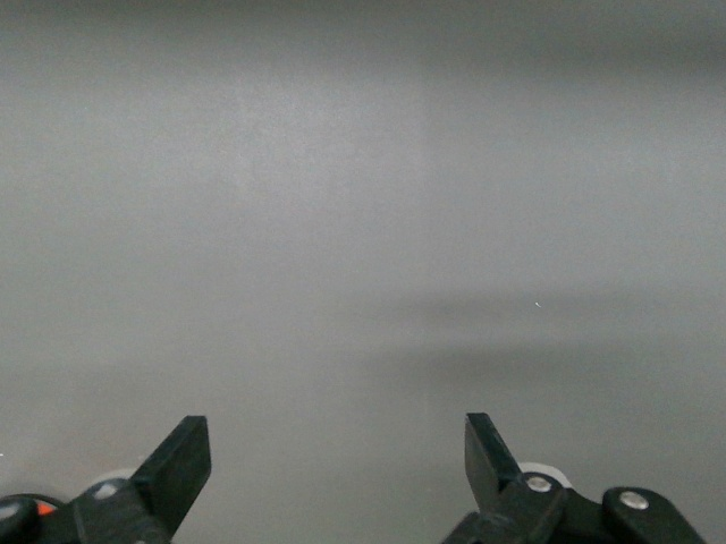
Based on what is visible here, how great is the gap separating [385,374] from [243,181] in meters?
0.29

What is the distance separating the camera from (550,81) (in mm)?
496

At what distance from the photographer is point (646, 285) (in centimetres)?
53.2

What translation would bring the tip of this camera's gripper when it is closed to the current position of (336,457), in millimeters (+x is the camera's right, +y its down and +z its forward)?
(-29, 175, 412)

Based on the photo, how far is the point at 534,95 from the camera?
1.638 ft

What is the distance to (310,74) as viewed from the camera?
500 millimetres

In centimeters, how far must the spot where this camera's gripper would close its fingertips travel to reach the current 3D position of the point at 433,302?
38.9

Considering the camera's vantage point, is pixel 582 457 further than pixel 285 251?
Yes

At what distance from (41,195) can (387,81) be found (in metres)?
0.44

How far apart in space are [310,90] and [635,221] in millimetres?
413

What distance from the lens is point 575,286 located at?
1.752ft

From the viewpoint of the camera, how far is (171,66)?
501mm

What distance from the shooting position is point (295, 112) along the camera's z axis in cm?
50.7

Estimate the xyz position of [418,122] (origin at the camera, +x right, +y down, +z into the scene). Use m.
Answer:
(0.059, -0.178, 0.506)

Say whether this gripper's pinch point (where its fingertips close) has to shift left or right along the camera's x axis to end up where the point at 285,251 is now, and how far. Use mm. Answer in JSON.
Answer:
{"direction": "left", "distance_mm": 88}

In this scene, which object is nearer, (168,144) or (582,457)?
(168,144)

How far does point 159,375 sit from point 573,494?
1.837 feet

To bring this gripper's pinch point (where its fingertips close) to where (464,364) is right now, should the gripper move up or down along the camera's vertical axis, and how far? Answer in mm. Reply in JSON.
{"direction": "down", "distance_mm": 48}

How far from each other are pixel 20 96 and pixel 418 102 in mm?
462

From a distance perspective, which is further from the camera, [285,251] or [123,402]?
[123,402]

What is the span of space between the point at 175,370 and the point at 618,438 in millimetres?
579

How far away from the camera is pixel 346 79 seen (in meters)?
0.50

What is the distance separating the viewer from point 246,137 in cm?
51.2

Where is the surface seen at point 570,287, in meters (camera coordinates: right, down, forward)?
(0.248, 0.013, 0.534)

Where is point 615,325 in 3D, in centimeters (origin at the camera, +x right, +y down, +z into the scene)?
(30.8, 6.1, 54.1)
